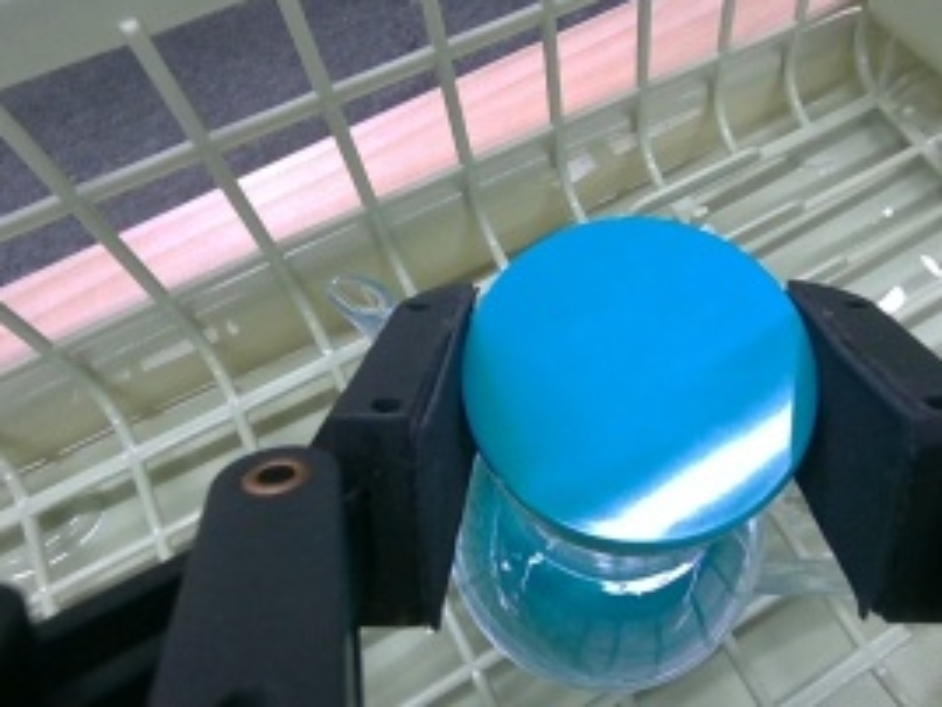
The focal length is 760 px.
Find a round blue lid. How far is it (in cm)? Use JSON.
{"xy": [639, 376], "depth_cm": 7.7}
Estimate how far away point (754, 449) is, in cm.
7.5
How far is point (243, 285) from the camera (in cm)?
21.4
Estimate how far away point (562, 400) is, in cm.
7.6
